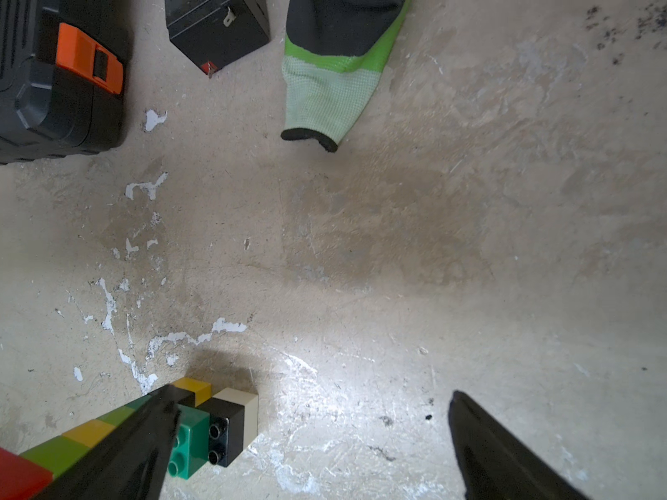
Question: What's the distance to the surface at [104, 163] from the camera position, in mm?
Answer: 292 mm, roughly.

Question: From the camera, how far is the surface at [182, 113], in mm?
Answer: 262 mm from the camera.

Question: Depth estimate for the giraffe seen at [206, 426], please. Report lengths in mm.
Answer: The giraffe seen at [206, 426] sits about 186 mm away.

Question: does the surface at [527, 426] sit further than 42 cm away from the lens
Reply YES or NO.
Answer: NO

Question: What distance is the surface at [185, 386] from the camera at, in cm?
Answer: Somewhere near 22.6 cm.

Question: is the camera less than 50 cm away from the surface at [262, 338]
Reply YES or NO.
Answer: YES

